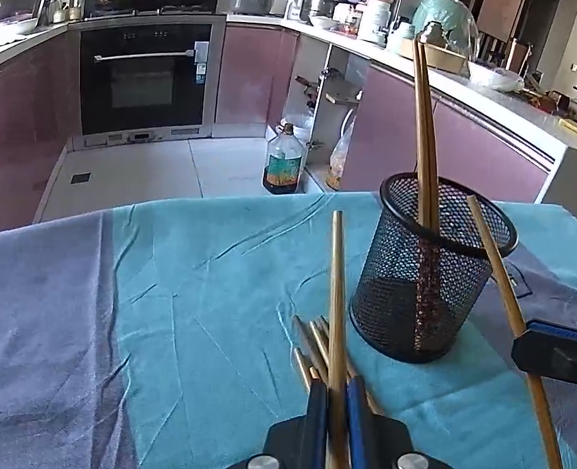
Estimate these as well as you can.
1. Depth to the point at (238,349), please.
Around 22.3 cm.
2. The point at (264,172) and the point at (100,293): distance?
Around 165.5 cm.
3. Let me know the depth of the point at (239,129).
Around 236.6 cm.
